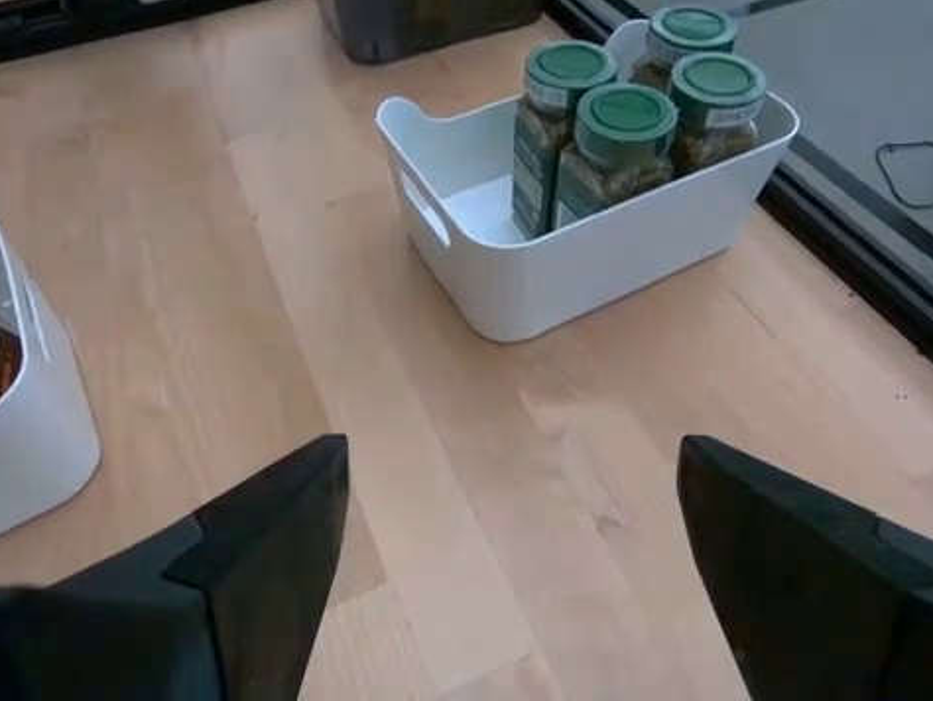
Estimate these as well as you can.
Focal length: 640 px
Prompt: does the tool need to go right to center on the white bin at x=522, y=284
[A] No [B] Yes
Response: [B] Yes

Prompt: Report the depth value at the white bin at x=522, y=284.
[A] 0.57 metres [B] 0.30 metres
Response: [B] 0.30 metres

